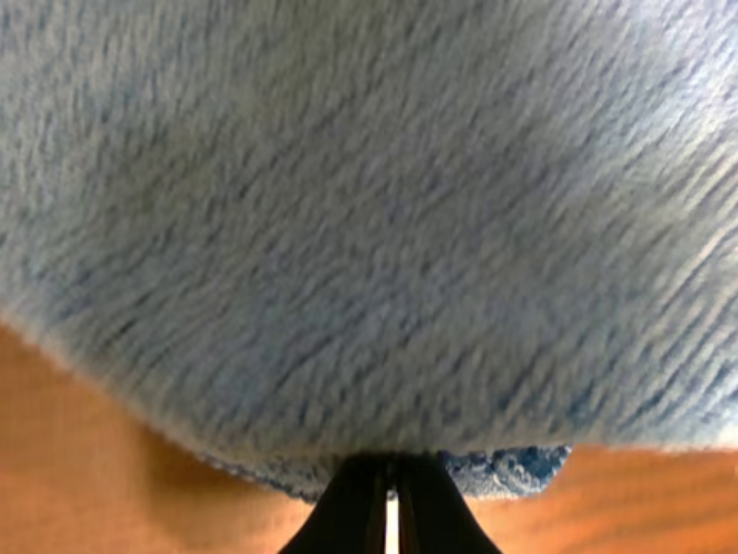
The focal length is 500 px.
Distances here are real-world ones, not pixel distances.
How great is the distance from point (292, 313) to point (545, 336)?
47 mm

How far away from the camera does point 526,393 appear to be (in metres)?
0.09

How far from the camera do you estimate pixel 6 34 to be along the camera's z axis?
73 mm

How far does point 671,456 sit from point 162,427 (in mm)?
100

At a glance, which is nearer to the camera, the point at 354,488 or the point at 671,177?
the point at 354,488

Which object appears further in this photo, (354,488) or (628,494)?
(628,494)

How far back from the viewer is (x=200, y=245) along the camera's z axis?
0.268 ft

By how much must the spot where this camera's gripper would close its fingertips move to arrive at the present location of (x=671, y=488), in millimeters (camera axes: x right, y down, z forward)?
(61, 11, 6)

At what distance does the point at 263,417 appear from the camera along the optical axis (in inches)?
3.58

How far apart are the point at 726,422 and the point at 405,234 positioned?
0.254 feet

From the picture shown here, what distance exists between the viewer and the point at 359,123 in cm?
8.0

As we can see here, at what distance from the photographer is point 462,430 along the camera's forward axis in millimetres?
92

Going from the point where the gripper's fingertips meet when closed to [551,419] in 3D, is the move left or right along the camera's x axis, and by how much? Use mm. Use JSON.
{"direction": "right", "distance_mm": 33}

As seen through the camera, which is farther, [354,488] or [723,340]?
[723,340]

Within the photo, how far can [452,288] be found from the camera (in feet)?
0.30

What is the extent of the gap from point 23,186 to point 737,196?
0.12 meters

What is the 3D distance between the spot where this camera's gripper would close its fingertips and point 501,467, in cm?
2.3

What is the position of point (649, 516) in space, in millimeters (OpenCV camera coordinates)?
(59, 51, 102)

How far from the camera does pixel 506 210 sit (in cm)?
9.0

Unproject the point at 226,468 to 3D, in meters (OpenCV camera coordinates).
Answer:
(-0.026, 0.035, 0.092)

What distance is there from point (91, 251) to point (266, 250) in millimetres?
27

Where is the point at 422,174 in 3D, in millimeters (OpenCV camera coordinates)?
(9, -18, 88)

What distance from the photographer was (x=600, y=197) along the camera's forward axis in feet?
0.30
